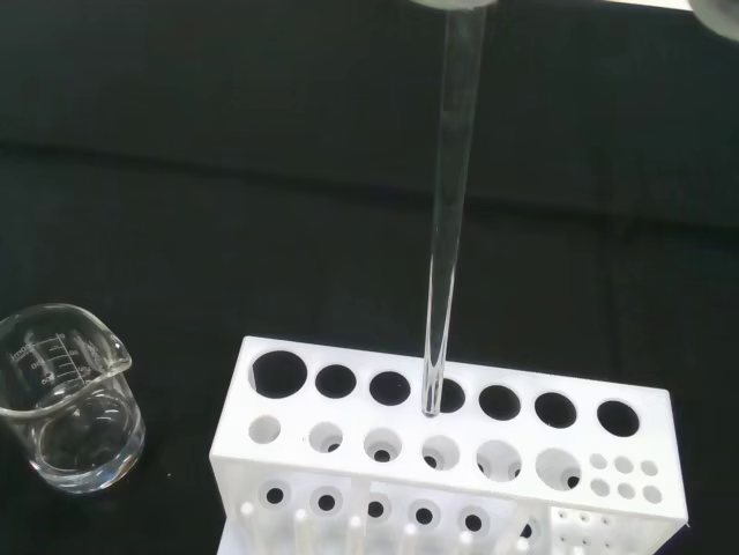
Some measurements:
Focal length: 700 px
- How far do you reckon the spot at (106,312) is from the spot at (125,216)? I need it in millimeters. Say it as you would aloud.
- Ninety-three millimetres
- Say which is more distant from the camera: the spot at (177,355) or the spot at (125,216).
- The spot at (125,216)
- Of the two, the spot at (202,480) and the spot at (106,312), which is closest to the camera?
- The spot at (202,480)
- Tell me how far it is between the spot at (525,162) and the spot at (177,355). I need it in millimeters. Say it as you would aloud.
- Three hundred thirty-three millimetres
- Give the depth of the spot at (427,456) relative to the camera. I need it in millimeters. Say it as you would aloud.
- Three hundred fifty-seven millimetres
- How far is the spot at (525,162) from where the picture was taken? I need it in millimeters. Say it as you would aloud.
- Six hundred eleven millimetres
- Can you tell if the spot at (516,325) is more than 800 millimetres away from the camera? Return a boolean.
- False
